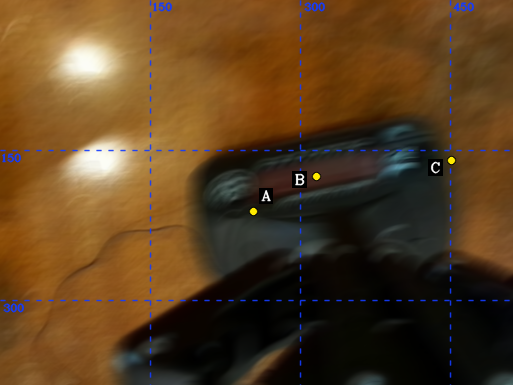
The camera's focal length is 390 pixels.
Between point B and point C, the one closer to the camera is point B.
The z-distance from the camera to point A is 19.1cm.
